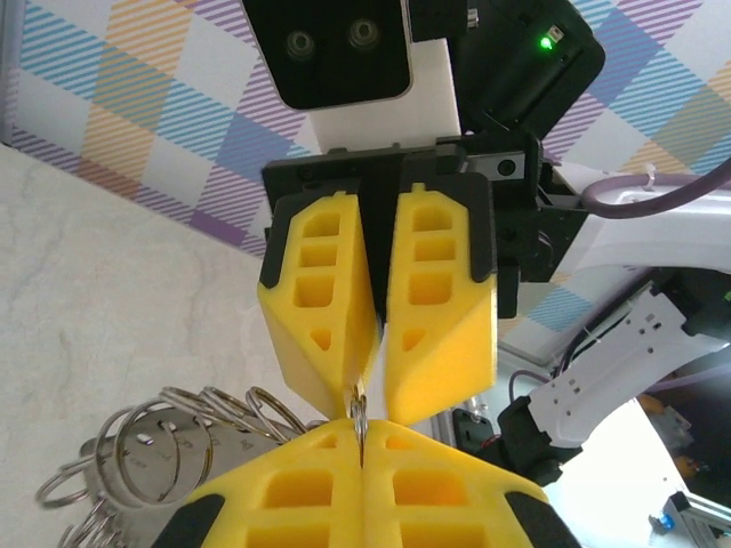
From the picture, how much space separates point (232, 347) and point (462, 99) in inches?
16.70

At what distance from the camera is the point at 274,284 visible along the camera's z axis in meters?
0.118

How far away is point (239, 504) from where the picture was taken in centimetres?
6.1

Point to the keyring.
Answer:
(359,413)

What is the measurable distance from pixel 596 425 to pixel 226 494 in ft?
1.707

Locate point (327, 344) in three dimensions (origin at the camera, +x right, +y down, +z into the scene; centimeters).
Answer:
(-0.8, 1.7, 10.8)

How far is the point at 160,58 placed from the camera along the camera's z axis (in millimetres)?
573

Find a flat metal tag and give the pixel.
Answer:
(160, 451)

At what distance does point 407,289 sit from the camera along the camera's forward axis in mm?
108

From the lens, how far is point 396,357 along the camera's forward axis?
0.320 ft

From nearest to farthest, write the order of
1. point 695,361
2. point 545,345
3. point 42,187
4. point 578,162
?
point 695,361
point 42,187
point 578,162
point 545,345

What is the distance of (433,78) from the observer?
0.452 feet

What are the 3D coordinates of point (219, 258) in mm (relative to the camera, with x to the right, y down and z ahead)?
(-197, -24, 635)

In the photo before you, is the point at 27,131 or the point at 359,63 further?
the point at 27,131

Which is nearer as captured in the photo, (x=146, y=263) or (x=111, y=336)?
(x=111, y=336)

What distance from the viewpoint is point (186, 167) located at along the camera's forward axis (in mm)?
666

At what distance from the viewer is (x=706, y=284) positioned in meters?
0.373

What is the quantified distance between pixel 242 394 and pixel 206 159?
357 millimetres

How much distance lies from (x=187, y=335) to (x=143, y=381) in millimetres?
80
